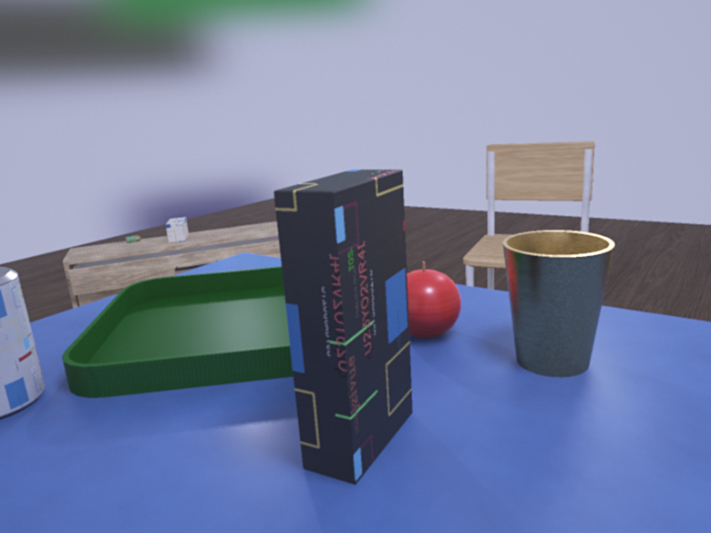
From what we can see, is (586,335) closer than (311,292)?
No

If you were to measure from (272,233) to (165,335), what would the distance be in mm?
1677

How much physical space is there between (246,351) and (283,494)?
0.156m

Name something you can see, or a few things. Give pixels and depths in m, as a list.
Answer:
- tray (184, 330): 0.587 m
- box (346, 315): 0.308 m
- cup (556, 298): 0.419 m

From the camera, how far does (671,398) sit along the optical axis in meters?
0.405

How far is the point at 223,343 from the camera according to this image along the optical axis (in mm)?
548

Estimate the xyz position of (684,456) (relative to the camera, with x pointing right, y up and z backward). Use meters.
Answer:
(0.202, -0.117, -0.342)

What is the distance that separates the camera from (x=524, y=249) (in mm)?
480

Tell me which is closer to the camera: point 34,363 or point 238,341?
point 34,363

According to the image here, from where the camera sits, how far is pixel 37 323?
64.4 cm

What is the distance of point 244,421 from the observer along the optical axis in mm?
413

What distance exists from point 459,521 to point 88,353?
1.274ft

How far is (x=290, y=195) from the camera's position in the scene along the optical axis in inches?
11.74

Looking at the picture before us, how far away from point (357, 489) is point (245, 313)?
0.326 metres

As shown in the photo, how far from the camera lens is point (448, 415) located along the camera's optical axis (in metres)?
0.402

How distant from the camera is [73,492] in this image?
0.346 meters

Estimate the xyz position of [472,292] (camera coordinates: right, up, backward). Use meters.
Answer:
(0.138, -0.030, -0.652)

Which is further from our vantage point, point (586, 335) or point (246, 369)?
point (246, 369)
